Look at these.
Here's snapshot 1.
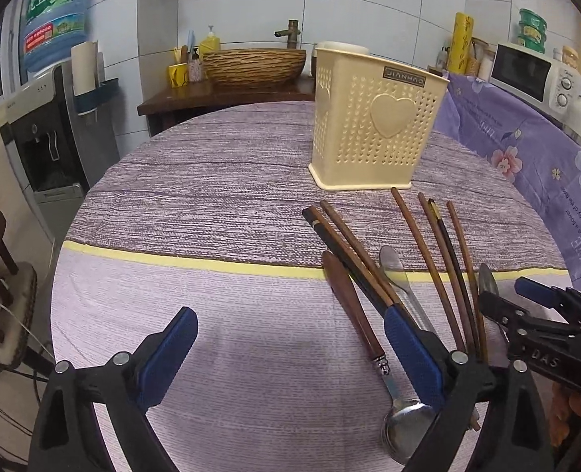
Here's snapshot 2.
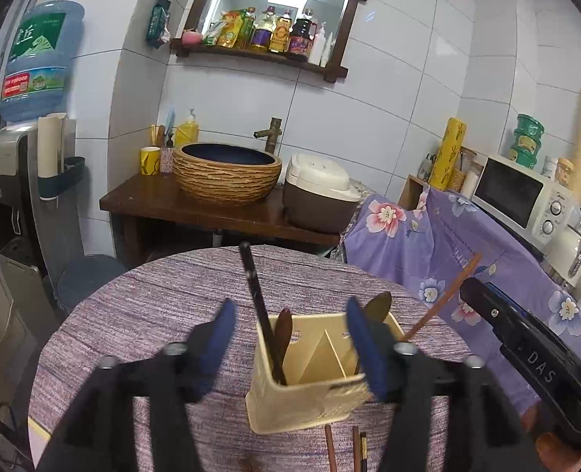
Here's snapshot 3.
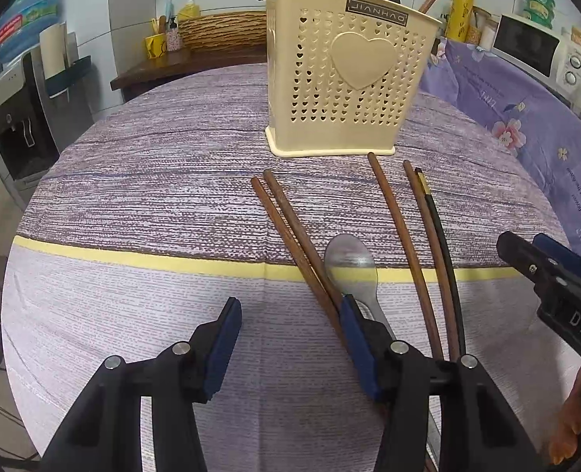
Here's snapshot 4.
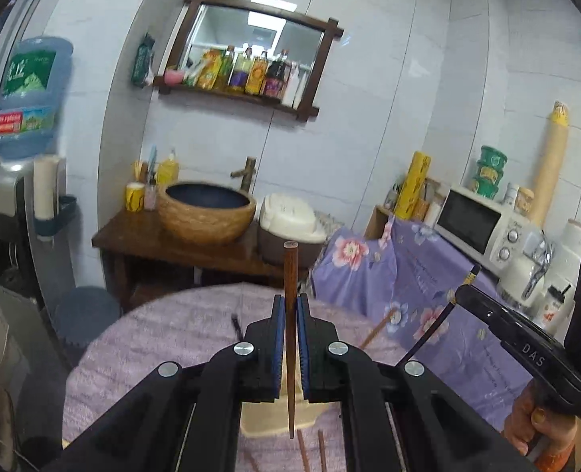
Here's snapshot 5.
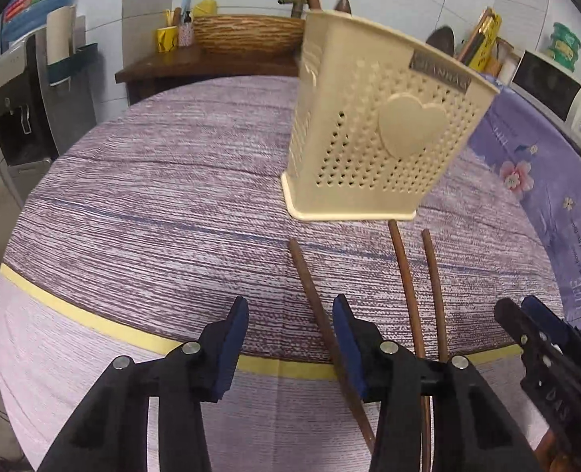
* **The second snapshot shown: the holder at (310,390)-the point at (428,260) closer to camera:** the holder at (310,390)
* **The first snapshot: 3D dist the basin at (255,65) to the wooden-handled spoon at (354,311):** 0.773 m
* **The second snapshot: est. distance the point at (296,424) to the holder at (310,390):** 0.130 m
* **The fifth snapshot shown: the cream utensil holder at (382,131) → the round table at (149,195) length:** 0.195 m
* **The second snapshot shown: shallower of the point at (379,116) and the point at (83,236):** the point at (83,236)
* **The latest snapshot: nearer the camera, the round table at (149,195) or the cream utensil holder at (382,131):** the cream utensil holder
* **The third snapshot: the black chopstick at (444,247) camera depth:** 0.161 m
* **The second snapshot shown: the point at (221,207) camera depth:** 0.740 m
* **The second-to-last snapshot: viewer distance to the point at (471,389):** 0.516 m
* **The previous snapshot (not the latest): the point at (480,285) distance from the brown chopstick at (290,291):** 0.872 m
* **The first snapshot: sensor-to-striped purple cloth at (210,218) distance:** 0.232 m
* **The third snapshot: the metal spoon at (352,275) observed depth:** 0.145 m
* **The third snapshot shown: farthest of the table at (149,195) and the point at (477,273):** the table at (149,195)
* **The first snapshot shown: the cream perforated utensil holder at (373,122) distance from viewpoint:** 0.221 m
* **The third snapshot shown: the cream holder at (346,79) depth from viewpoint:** 0.163 m
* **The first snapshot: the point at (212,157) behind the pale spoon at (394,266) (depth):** 0.122 m
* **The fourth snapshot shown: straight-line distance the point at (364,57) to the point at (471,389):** 1.524 m
